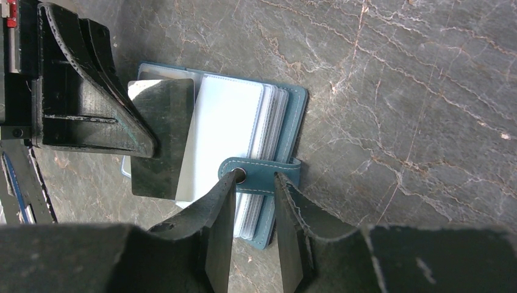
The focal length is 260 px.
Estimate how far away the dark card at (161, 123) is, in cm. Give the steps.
Physical span ≈ 8.5 cm
Edges: (160, 197), (163, 80)
Span in pixels = √((163 − 160)² + (197 − 80)²) = 117 px
Distance = focal length × physical span ÷ span in pixels = 260 × 8.5 ÷ 117 = 18.9 cm
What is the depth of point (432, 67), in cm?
12.5
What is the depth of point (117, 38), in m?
0.253
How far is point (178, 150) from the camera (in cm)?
18.7
